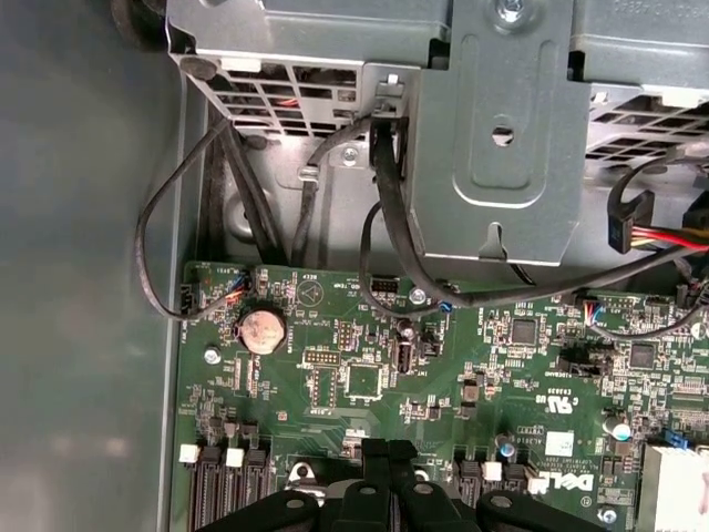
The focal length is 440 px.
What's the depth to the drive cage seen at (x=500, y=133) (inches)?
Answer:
4.8 in.
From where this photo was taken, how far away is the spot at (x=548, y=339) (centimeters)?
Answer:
20.6 cm.
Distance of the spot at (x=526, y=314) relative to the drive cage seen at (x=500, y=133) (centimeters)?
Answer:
11.1 cm.
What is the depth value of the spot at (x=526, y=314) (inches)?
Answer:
8.1 in.
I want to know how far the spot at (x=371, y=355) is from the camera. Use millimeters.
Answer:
206 mm.
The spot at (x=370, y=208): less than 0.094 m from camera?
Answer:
No.
